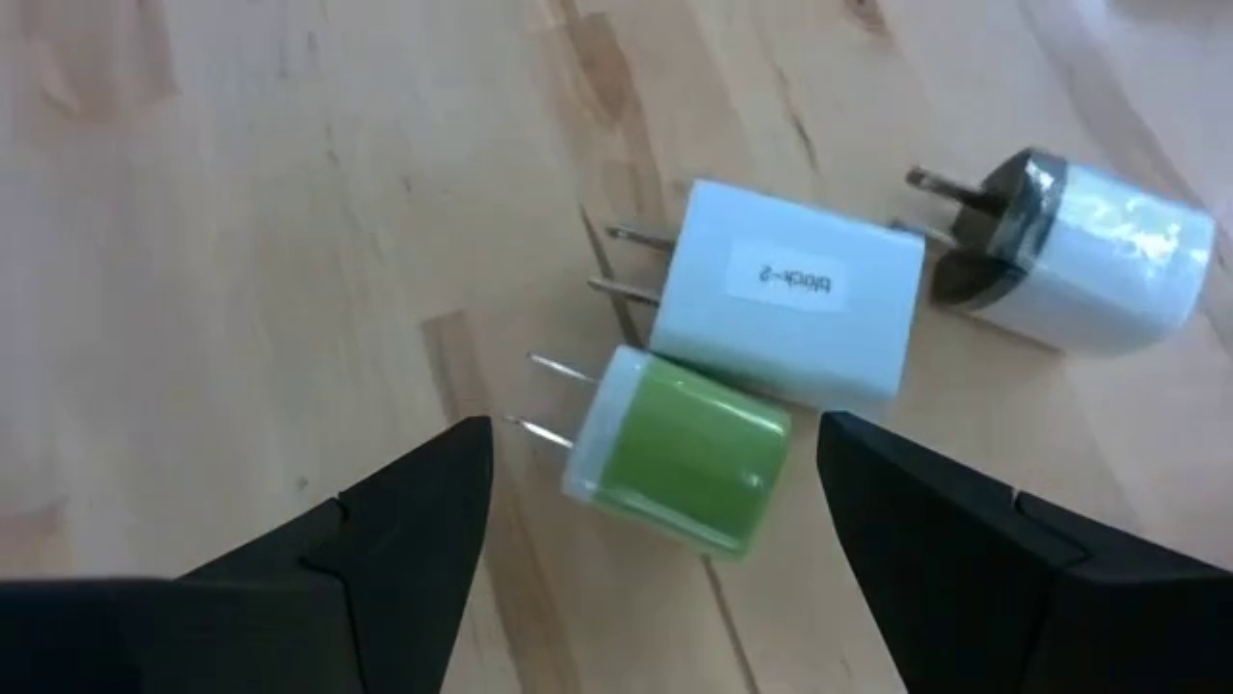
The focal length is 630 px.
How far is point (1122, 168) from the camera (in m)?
0.143
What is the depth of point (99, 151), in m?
0.158
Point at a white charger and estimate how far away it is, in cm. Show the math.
Position in the image: (1072, 266)
Edges: (1017, 331), (1079, 167)
Size in pixels = sqrt((1079 - 1017)^2 + (331 - 167)^2) = 175 px
True size ≈ 3.2 cm
Distance = focal length * true size / size in pixels = 630 * 3.2 / 175 = 11.5 cm
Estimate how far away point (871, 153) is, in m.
0.147
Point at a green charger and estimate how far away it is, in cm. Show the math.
Position in the image: (679, 452)
Edges: (616, 511), (675, 367)
Size in pixels = sqrt((675 - 616)^2 + (511 - 367)^2) = 156 px
True size ≈ 2.7 cm
Distance = focal length * true size / size in pixels = 630 * 2.7 / 156 = 10.9 cm
